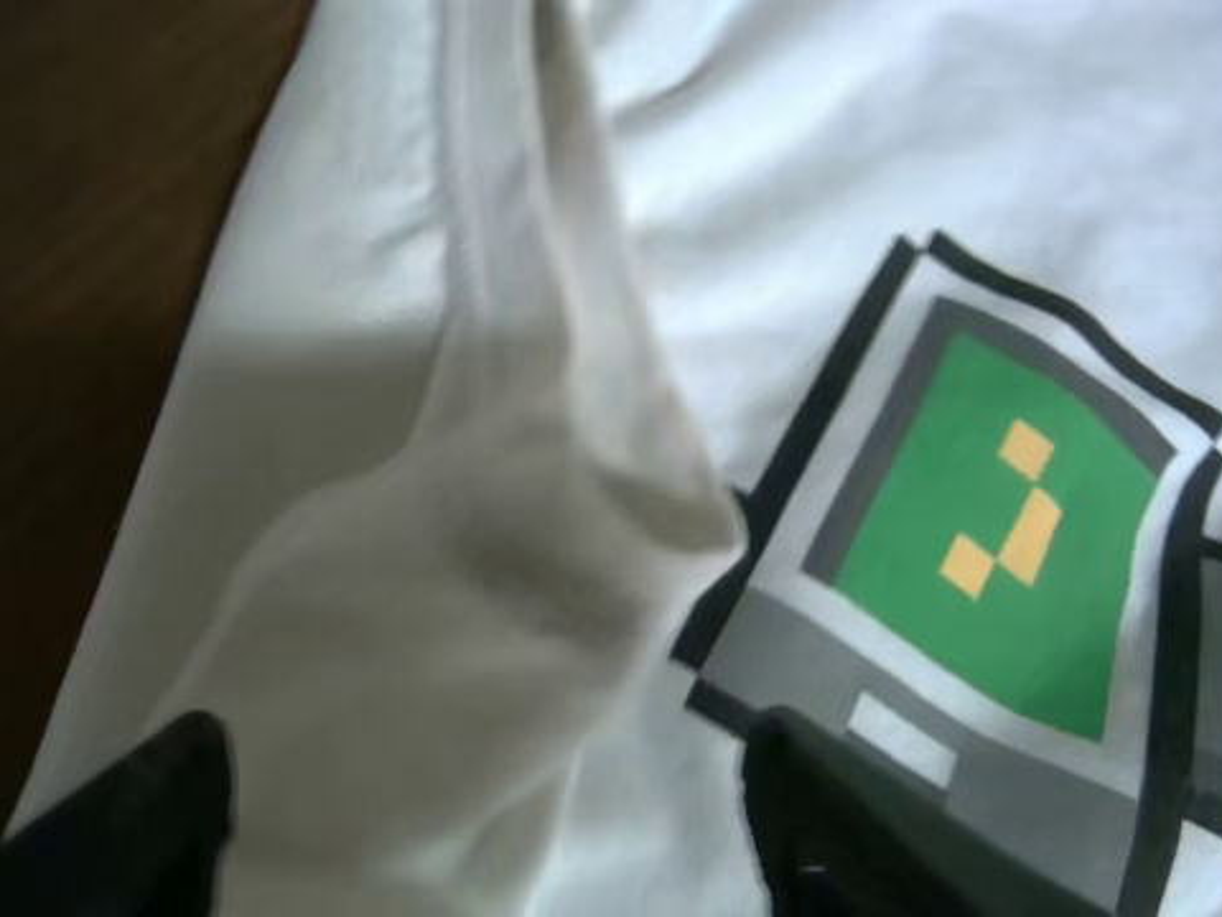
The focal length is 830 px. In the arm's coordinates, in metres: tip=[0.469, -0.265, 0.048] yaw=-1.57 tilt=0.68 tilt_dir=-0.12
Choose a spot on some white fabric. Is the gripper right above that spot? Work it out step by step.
White fabric: at (1070, 128)
Where the gripper would land: (458, 718)
Error right in the image ≈ 0.130 m
Error up in the image ≈ 0.122 m
Image right, in the arm's axes = (cos(yaw), sin(yaw)) = (cos(-1.57), sin(-1.57)) = (0.001, -1.000)
Image up, in the arm's axes = (-sin(yaw), cos(yaw)) = (1.000, 0.001)
Move = error right × image right + error up × image up = 0.130 × (0.001, -1.000) + 0.122 × (1.000, 0.001) = (0.122, -0.130) m
New position = tip + move = (0.469, -0.265) + (0.122, -0.130) = (0.591, -0.395) m
Distance to move = √(0.122² + (-0.130)²) = 0.178 m
Lined up (within 0.02 m)? 0.178 ≥ 0.02, so no
